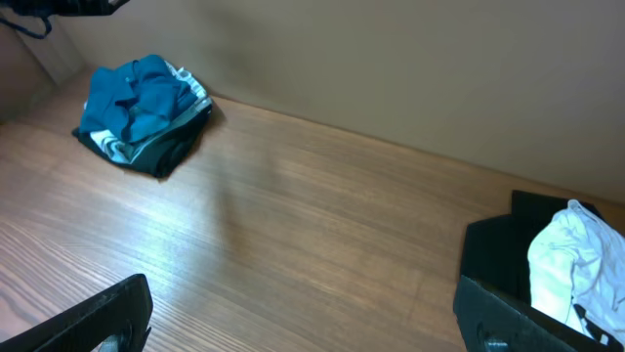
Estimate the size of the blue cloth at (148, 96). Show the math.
Real size: about 25.2 cm
Opposite edges: (84, 113), (189, 86)
Size in pixels = sqrt((189 - 84)^2 + (113 - 86)^2) = 108 px
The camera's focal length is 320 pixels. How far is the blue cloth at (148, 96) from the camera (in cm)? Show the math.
Depth = focal length * real size / size in pixels = 320 * 25.2 / 108 = 74.7 cm
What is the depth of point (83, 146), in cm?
77.4
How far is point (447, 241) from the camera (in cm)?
60.1
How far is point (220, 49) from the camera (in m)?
0.74
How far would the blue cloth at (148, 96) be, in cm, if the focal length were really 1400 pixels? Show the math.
Depth = focal length * real size / size in pixels = 1400 * 25.2 / 108 = 326.7 cm
